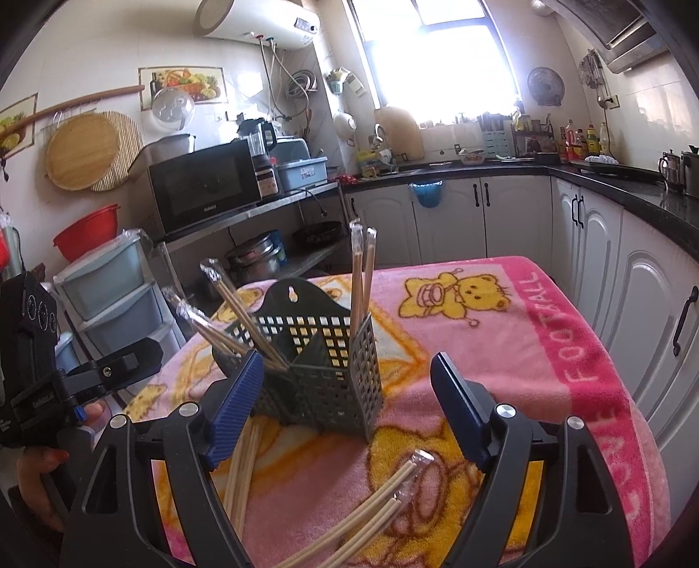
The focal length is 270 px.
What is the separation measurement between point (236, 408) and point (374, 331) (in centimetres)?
36.2

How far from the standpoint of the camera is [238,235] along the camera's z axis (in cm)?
140.1

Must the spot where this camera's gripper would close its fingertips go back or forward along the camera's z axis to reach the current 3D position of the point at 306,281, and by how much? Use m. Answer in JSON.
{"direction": "forward", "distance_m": 0.149}

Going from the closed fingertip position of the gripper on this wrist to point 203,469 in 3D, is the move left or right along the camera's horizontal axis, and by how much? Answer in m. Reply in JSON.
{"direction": "left", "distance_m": 0.040}

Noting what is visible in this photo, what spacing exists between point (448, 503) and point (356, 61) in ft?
8.140

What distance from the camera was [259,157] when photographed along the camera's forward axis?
43.51 inches

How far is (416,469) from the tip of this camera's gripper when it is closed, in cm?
16.8

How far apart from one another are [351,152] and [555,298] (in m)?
1.889

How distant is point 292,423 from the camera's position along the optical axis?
0.294m

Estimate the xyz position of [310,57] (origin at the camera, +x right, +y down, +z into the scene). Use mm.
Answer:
(-274, -1723, 1446)

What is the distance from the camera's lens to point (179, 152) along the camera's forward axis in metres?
0.739

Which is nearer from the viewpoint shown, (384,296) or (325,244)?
(384,296)

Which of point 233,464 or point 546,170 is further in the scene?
point 546,170

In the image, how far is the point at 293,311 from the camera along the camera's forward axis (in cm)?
30.1

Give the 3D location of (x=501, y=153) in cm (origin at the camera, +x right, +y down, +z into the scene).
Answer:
(106.3, -92.4, 144.8)

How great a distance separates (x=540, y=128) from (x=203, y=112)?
2.081 meters

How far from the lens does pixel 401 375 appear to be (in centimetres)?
33.2

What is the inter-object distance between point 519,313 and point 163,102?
160.6cm

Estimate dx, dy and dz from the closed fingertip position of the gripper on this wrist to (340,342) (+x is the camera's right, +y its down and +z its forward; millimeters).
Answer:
(-8, 24, 167)

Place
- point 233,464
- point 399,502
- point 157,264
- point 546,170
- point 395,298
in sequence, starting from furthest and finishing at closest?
1. point 546,170
2. point 157,264
3. point 395,298
4. point 233,464
5. point 399,502

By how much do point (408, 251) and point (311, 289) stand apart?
142.2cm

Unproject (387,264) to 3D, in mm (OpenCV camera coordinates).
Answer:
(264, -151, 1739)

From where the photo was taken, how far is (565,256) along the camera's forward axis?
3.134 ft

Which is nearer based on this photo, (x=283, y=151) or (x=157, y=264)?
(x=157, y=264)

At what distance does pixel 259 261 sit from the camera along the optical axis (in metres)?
1.096

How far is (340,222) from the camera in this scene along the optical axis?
1671 millimetres

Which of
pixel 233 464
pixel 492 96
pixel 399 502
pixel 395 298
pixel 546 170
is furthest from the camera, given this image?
pixel 492 96
